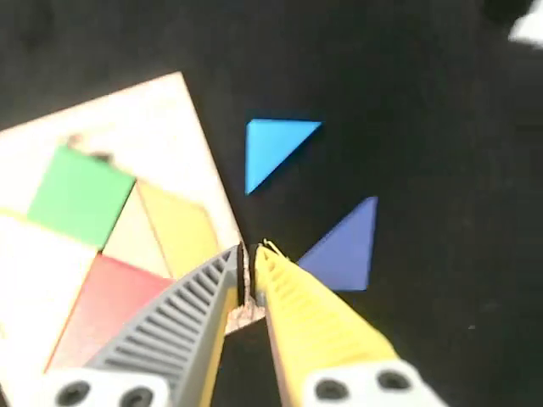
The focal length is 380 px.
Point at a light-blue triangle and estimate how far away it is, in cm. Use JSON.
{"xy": [271, 147], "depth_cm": 19.2}
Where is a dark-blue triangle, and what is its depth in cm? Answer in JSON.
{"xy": [344, 249], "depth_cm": 19.9}
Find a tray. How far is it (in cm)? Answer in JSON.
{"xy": [161, 107], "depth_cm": 17.9}
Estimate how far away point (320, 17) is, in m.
0.194
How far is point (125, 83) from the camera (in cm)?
17.9
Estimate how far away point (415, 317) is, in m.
0.212
